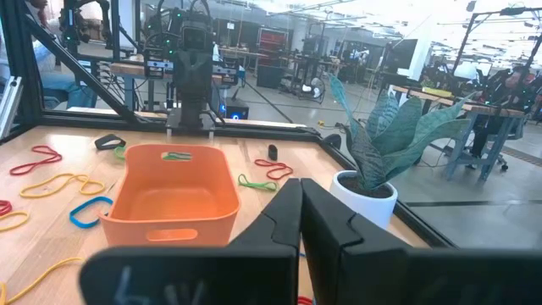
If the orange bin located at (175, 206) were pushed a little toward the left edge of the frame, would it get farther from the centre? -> yes
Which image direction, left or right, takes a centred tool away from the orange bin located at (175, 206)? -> right
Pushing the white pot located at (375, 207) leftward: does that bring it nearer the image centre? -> yes
